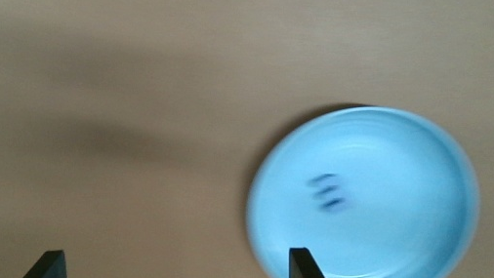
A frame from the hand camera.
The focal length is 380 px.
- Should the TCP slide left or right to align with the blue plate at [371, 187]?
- Right.
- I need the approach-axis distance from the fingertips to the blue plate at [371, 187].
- ~18.0 cm.
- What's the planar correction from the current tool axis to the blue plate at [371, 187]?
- 16.7 cm right and 2.7 cm down.
